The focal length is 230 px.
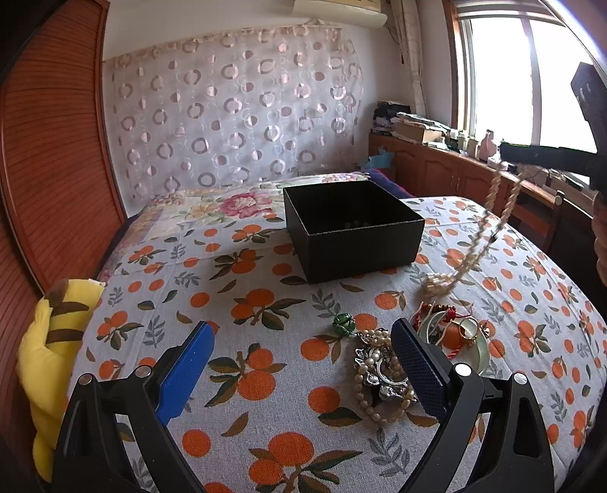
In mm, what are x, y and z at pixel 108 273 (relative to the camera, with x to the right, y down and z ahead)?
(-636, 51, 564)

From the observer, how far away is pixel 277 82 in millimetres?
1552

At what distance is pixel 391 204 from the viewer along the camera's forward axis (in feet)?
0.875

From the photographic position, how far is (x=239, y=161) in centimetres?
187.5

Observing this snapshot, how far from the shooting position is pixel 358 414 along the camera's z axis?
0.404 ft

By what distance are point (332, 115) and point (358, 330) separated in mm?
2137

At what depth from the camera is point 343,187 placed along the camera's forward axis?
304 millimetres

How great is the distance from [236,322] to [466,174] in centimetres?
155.2

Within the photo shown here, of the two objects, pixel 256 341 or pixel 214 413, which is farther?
pixel 256 341

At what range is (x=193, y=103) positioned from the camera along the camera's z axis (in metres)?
1.456

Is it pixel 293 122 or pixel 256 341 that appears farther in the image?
pixel 293 122

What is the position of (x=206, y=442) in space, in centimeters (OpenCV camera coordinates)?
(-6.2, 11.8, 10.5)

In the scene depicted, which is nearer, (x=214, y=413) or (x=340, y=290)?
(x=214, y=413)

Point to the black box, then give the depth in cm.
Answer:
(352, 231), 19.9 cm

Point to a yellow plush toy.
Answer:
[49,360]

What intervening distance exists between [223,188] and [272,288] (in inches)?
49.17

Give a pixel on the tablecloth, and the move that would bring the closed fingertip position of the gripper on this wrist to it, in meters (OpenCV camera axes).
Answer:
[264,303], offset (-0.035, 0.006, 0.079)

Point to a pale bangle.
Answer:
(478, 341)

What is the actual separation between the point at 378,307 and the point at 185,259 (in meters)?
0.232

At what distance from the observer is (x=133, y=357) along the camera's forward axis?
15.2cm

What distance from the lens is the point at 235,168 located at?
1895 millimetres
